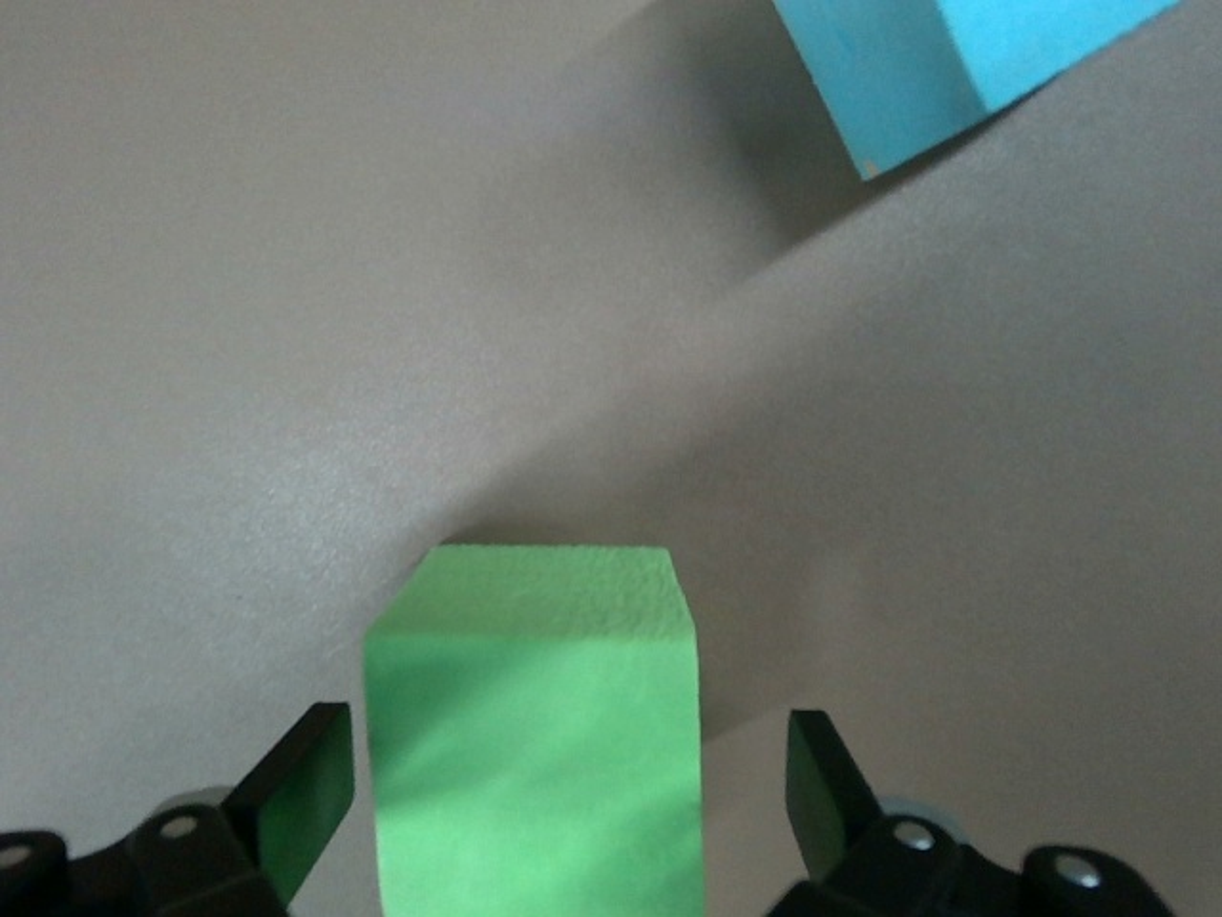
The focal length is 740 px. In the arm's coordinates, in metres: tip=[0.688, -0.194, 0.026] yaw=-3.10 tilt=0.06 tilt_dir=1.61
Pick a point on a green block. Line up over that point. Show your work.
Green block: at (531, 734)
Spot straight below the gripper: (570, 746)
Error right in the image ≈ -0.004 m
Error up in the image ≈ 0.019 m
Image right, in the arm's axes = (cos(yaw), sin(yaw)) = (cos(-3.10), sin(-3.10)) = (-0.999, -0.042)
Image up, in the arm's axes = (-sin(yaw), cos(yaw)) = (0.042, -0.999)
Move = error right × image right + error up × image up = -0.004 × (-0.999, -0.042) + 0.019 × (0.042, -0.999) = (0.005, -0.019) m
Goal = tip + move = (0.688, -0.194) + (0.005, -0.019) = (0.693, -0.213) m
Length of the move = √(0.005² + (-0.019)²) = 0.01965 m
Lined up before moving (within 0.02 m)? 0.01965 < 0.02, so yes
